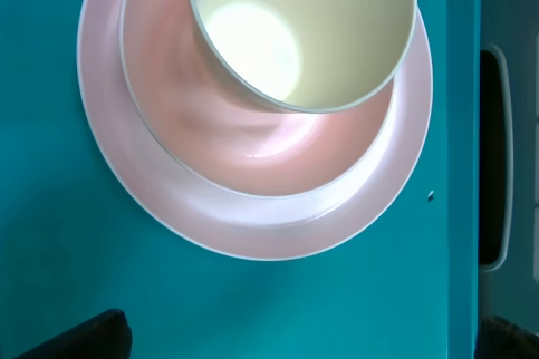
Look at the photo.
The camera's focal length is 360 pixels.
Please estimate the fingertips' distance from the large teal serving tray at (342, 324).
15.8 centimeters

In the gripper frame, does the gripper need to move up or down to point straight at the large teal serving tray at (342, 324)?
down

